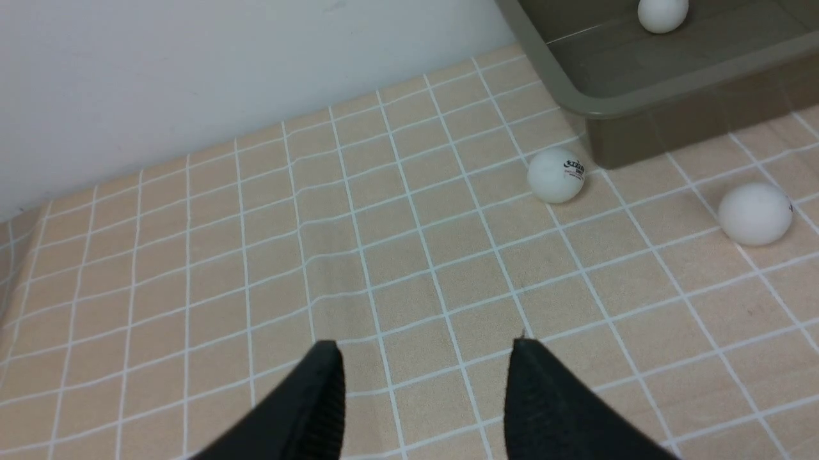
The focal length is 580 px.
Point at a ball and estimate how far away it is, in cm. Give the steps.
Pixel: (755, 214)
Endpoints: (755, 183), (755, 245)
Apparent size = 245 − 183 = 62 px
Physical size ≈ 3.8 cm
Depth = focal length × physical size ÷ apparent size = 580 × 3.8 ÷ 62 = 35.5 cm
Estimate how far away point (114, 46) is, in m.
0.477
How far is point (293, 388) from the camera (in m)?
0.094
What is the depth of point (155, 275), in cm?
46.9
